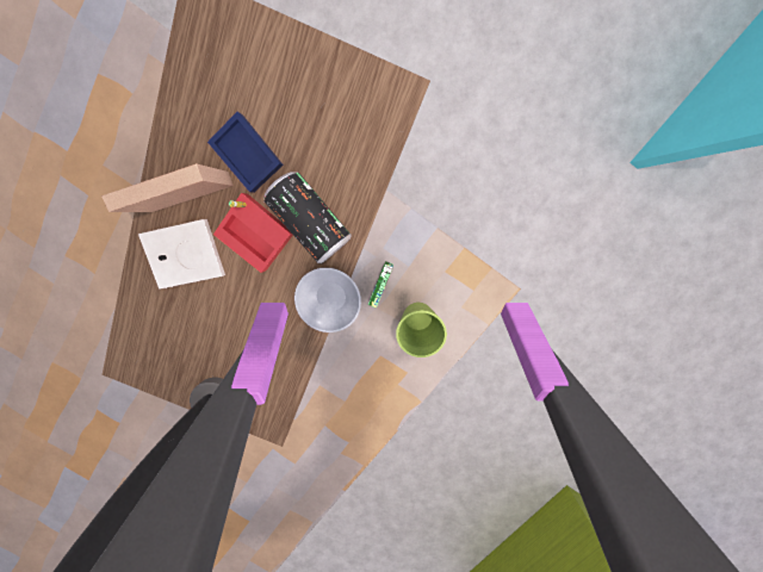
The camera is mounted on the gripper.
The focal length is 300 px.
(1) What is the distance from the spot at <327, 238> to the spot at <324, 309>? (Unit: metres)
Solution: 0.140 m.
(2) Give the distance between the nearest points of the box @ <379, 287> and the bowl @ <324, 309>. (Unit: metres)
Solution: 0.011 m.
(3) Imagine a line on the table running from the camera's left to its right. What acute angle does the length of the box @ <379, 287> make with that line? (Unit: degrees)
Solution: 68°.
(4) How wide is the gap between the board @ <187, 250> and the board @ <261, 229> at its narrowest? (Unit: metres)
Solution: 0.014 m.
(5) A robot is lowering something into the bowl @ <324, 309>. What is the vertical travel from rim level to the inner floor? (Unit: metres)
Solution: 0.025 m.
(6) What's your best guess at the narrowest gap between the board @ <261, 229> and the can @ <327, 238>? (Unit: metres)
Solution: 0.010 m.
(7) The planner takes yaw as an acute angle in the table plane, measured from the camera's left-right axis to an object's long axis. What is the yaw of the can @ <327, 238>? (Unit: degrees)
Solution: 50°.
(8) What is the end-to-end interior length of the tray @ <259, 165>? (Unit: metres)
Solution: 0.077 m.
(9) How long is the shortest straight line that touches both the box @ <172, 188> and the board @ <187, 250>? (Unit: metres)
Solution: 0.029 m.
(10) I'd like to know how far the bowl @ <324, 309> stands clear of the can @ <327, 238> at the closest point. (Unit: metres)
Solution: 0.009 m.
